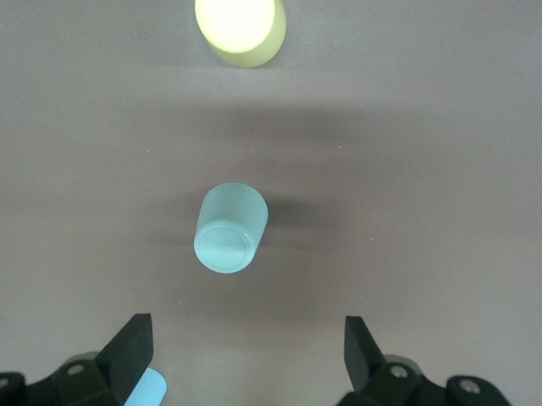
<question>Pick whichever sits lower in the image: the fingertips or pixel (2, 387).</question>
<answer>Pixel (2, 387) is lower in the image.</answer>
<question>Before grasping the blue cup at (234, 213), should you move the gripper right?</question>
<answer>No</answer>
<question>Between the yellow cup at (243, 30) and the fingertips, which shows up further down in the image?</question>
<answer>In the image, the fingertips appear further down.</answer>
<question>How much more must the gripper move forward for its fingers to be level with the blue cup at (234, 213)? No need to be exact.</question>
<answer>The blue cup at (234, 213): 6 inches.</answer>
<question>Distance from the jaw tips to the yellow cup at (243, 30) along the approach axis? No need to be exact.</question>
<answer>Roughly 3 inches.</answer>
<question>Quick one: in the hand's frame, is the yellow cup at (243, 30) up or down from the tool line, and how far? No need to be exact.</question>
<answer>It's 7 inches up.</answer>
